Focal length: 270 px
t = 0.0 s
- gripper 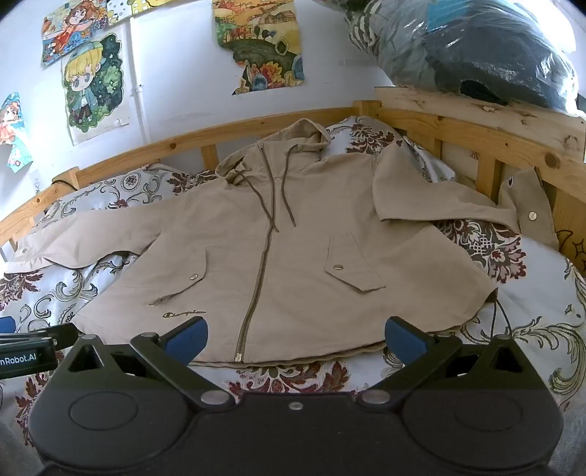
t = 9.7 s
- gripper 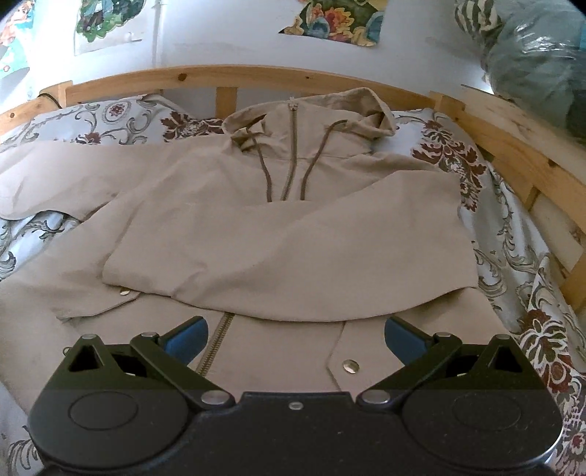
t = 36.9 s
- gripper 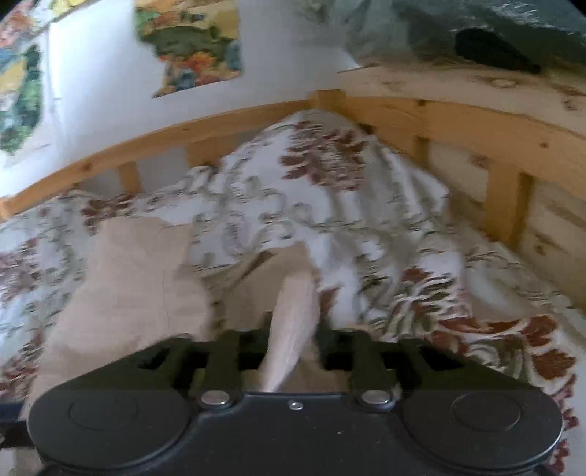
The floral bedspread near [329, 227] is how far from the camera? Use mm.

~353 mm

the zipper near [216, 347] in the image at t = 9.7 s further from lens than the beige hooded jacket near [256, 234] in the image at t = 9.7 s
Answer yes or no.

no

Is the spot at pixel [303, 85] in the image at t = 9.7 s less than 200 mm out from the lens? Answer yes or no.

no

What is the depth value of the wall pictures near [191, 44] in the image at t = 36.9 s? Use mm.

~499 mm

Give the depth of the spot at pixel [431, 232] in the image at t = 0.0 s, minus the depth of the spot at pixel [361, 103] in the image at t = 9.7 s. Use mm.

-99 mm

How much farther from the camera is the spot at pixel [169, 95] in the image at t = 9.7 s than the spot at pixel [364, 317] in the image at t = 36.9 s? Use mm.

309 mm

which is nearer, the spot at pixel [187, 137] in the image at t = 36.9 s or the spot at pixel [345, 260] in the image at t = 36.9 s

the spot at pixel [345, 260] in the image at t = 36.9 s

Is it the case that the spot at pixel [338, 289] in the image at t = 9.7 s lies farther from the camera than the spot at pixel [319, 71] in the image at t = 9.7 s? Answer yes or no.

no

